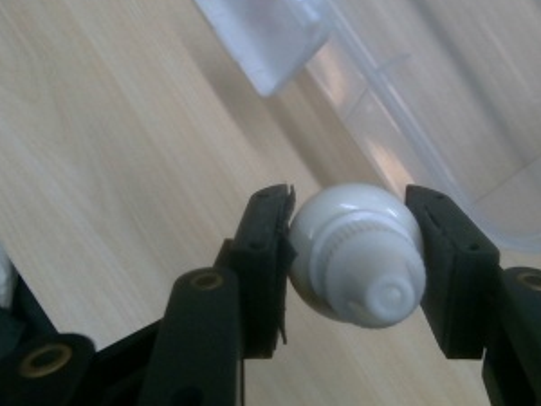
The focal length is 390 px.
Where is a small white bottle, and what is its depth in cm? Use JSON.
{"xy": [356, 275], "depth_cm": 7.1}
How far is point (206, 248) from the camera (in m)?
0.242
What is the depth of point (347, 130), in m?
0.252
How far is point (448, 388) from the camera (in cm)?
25.3
